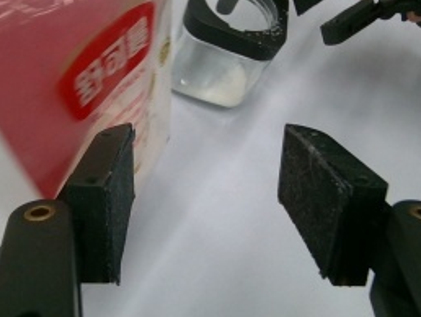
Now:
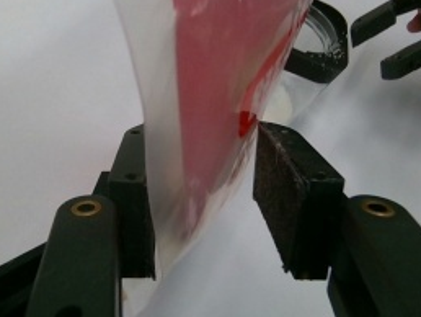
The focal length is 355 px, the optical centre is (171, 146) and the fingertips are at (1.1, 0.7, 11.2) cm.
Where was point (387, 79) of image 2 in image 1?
[329, 44]
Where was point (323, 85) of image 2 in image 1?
[266, 62]
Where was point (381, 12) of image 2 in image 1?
out of view
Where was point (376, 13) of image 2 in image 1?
out of view
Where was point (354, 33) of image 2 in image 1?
[297, 1]
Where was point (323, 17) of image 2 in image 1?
out of view
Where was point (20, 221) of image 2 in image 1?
out of view
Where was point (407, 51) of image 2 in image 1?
[344, 14]
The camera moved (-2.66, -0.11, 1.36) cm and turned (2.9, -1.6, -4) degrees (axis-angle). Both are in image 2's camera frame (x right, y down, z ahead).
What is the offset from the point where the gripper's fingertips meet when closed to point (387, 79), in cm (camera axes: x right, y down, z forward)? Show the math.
Match in image 1: (329, 44)
Lens distortion: small
Corrected for the turn = (329, 44) rotated by (-2.9, 1.6, 4) degrees = (345, 74)
Parallax in x = 345 − 387 = -42 px
Pixels from centre = 345 − 171 = 174 px
Depth = (focal length × move right − pixels from centre × move ahead) ÷ parallax = (355 × (-2.66) − 174 × 1.36) ÷ (-42) = (-944.3 − 236.64) ÷ (-42) = -1180.94 ÷ (-42) = 28.1 cm
Right of the camera ≈ 17.3 cm
Down from the camera ≈ -5.4 cm
Offset = (right, down, depth) − fingertips = (17.3, -5.4, 28.1) − (1.1, 0.7, 11.2) = (16.2, -6.1, 16.9) cm
Is that point where the fingertips would close? no
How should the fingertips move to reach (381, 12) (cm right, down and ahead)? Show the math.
Match in image 1: out of view, so can't triangulate
Depth by eye ≈ 28.8 cm
Right of the camera ≈ 17.2 cm
Down from the camera ≈ -11.0 cm
Offset = (right, down, depth) − fingertips = (17.2, -11.0, 28.8) − (1.1, 0.7, 11.2) = (16.1, -11.7, 17.6) cm
Is that point where the fingertips would close? no
